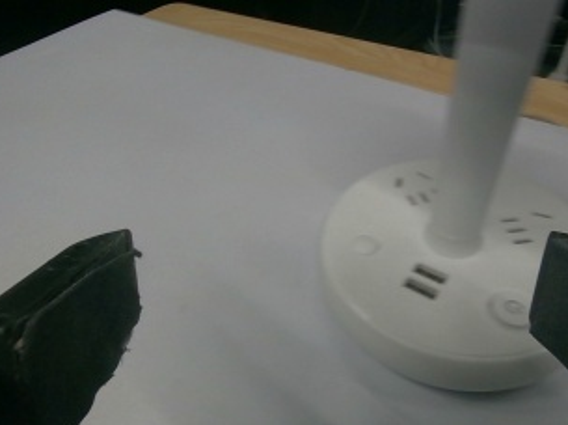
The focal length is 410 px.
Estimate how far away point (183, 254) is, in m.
0.230
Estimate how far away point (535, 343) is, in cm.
14.2
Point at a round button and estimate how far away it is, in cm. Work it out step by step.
Location: (507, 302)
Edge pixels: (509, 291), (509, 325)
Apparent size = 325 - 291 = 34 px
Physical size ~ 1.3 cm
Depth = focal length * physical size / apparent size = 410 * 1.3 / 34 = 15.7 cm
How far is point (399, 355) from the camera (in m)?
0.151
